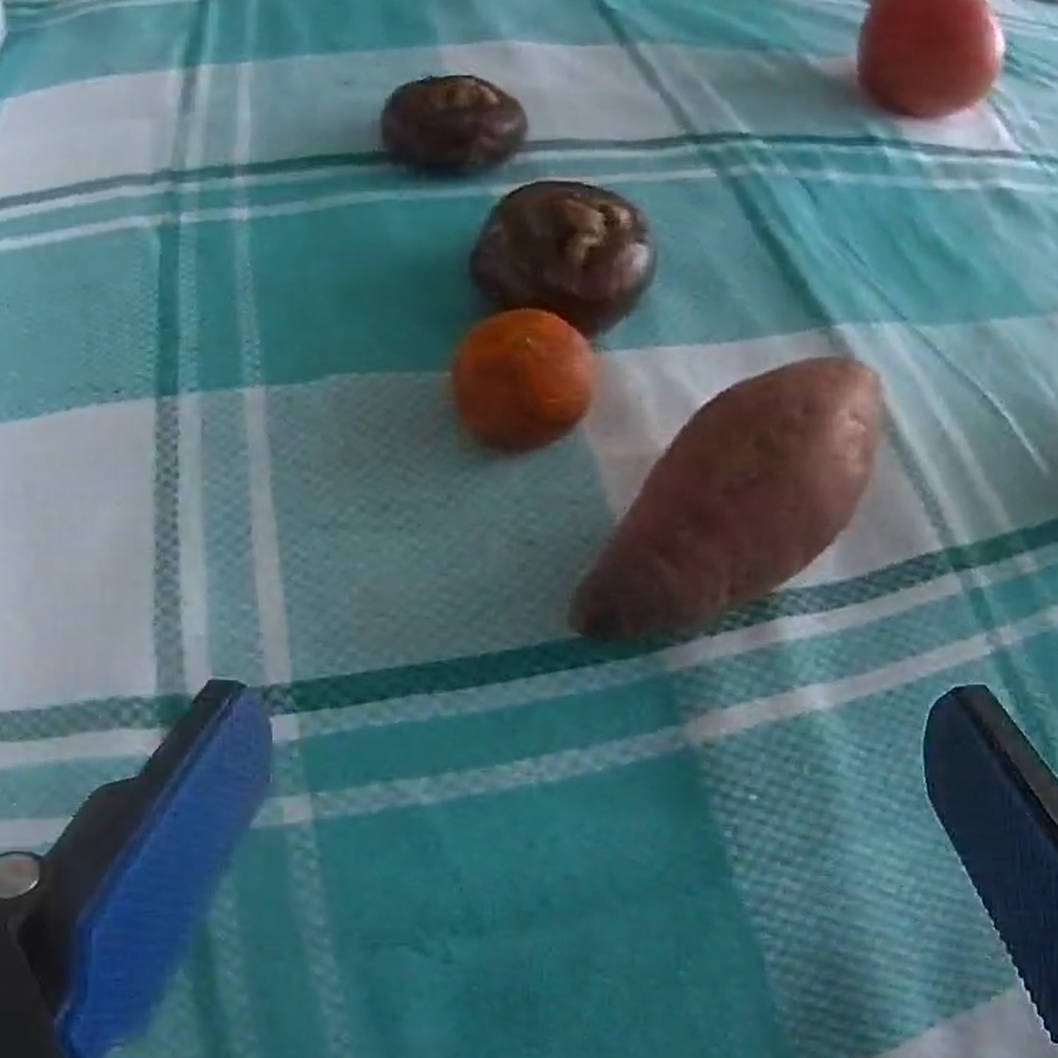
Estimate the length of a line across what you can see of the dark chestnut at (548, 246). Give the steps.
True size: about 4.5 cm
Opposite edges: (483, 225), (650, 279)
Size in pixels = sqrt((650 - 483)^2 + (279 - 225)^2) = 176 px
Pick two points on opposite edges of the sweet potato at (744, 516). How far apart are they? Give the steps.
True size: about 3.6 cm
Opposite edges: (665, 452), (805, 565)
Size in pixels = sqrt((805 - 665)^2 + (565 - 452)^2) = 180 px
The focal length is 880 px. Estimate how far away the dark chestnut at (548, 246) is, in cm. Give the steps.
Distance = focal length * true size / size in pixels = 880 * 4.5 / 176 = 22.5 cm
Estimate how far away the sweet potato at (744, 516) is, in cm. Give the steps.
Distance = focal length * true size / size in pixels = 880 * 3.6 / 180 = 17.6 cm
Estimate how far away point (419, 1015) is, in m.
0.125
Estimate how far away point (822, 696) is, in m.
0.174
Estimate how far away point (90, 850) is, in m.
0.073
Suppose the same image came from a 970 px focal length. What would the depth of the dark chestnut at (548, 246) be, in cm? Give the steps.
Distance = focal length * true size / size in pixels = 970 * 4.5 / 176 = 24.8 cm
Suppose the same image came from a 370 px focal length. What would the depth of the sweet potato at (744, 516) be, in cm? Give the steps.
Distance = focal length * true size / size in pixels = 370 * 3.6 / 180 = 7.4 cm
